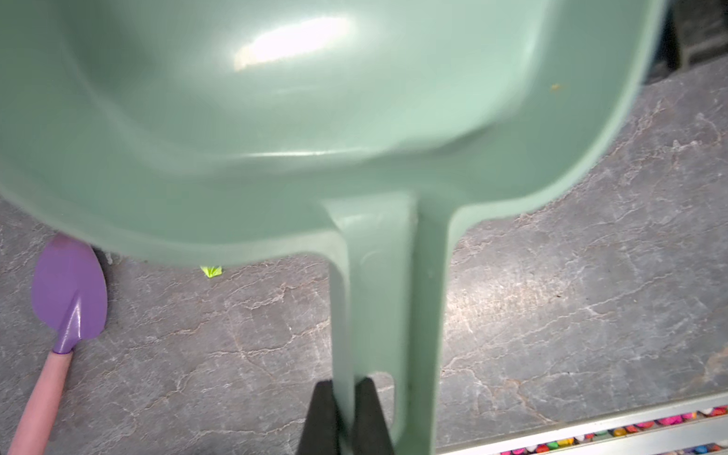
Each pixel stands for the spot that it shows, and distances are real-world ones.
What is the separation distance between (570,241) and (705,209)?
4.23 inches

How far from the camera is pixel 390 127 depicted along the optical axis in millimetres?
82

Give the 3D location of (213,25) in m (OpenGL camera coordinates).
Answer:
(-0.030, 0.038, -0.060)

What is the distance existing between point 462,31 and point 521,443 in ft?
1.103

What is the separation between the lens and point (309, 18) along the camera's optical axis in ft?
0.211

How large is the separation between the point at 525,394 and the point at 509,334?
0.176ft

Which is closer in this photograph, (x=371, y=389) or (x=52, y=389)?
(x=371, y=389)

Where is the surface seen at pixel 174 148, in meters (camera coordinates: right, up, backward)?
(-0.042, 0.016, -0.066)

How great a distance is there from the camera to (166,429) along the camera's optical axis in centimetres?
28.6

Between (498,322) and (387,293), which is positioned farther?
(498,322)

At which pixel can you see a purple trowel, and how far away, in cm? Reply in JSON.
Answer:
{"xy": [69, 288], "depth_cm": 25.9}

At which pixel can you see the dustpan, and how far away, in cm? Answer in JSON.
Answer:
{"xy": [270, 90], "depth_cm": 6.9}

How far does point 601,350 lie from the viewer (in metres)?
0.290

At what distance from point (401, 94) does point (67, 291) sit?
338 millimetres

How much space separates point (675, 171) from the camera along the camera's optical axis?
0.274m

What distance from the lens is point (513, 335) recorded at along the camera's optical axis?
0.286 m

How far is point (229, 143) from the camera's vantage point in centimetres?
7.0

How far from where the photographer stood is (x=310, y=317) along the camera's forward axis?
27.8 centimetres
